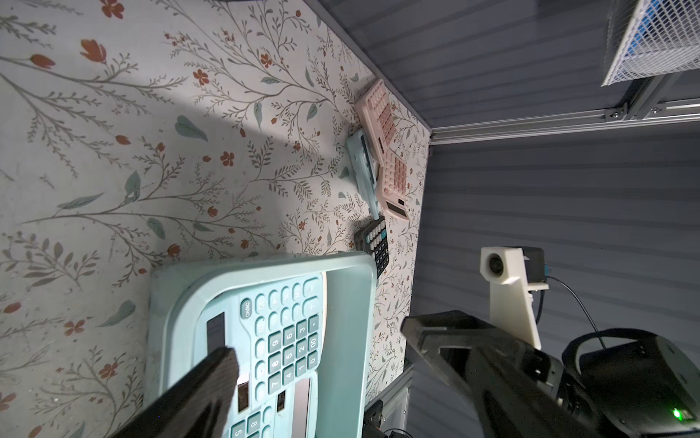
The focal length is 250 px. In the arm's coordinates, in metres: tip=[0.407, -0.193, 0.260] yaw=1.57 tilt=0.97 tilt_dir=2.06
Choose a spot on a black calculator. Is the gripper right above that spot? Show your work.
Black calculator: pixel (370, 238)
Going straight down, the gripper lands at: (154, 262)
Error right in the picture ~ 0.350 m
Error up in the picture ~ -0.016 m (as if seen from straight overhead; perspective puts the point's pixel above the landing spot)
Picture right, in the arm's axes = (cos(yaw), sin(yaw)) = (cos(1.57), sin(1.57)) = (0.001, 1.000)
Picture up, in the arm's axes = (-sin(yaw), cos(yaw)) = (-1.000, 0.001)
Move = error right * picture right + error up * picture up = 0.350 * (0.001, 1.000) + (-0.016) * (-1.000, 0.001) = (0.016, 0.350) m
New position = tip + move = (0.407, -0.193) + (0.016, 0.350) = (0.423, 0.157) m
Distance to move = sqrt(0.016**2 + 0.350**2) = 0.350 m
Lined up (within 0.02 m)? 0.350 >= 0.02, so no
